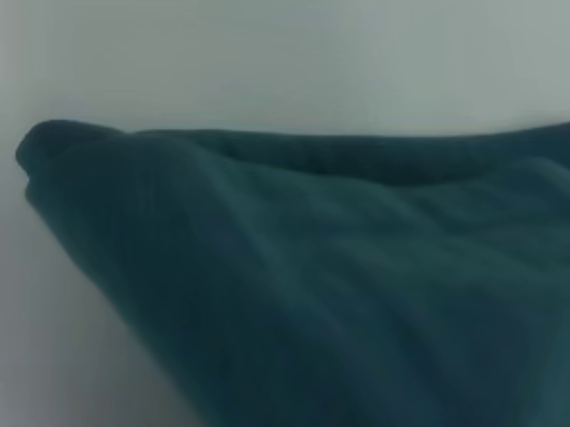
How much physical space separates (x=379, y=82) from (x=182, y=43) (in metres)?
0.065

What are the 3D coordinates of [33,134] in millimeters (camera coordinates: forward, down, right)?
(278, -19, -60)

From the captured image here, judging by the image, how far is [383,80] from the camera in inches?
14.00

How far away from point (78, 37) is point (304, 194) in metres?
0.072

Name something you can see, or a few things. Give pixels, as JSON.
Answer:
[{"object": "shirt", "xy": [487, 368]}]

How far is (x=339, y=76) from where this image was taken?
34.7cm

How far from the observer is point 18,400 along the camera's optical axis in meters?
0.249

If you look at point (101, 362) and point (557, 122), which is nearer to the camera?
point (101, 362)

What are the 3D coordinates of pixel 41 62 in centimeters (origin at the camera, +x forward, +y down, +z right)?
(29.5, -3.8, -6.2)

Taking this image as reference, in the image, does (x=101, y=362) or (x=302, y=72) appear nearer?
(x=101, y=362)

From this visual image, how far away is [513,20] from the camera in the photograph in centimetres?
40.1

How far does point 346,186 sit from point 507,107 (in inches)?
3.28

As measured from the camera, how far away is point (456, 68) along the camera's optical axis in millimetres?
375

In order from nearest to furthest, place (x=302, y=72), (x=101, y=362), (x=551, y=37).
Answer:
(x=101, y=362), (x=302, y=72), (x=551, y=37)

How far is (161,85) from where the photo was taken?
1.022 ft

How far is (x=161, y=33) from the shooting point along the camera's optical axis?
1.049ft

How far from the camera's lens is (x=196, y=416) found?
0.272 m

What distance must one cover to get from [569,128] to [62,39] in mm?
169
